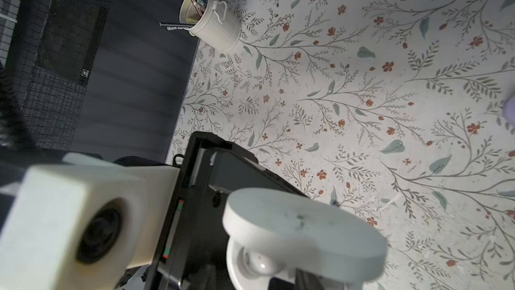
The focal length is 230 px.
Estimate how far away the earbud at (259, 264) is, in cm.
9.7
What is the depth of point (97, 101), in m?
0.56
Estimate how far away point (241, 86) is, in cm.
56.0
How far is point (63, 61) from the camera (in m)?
0.42
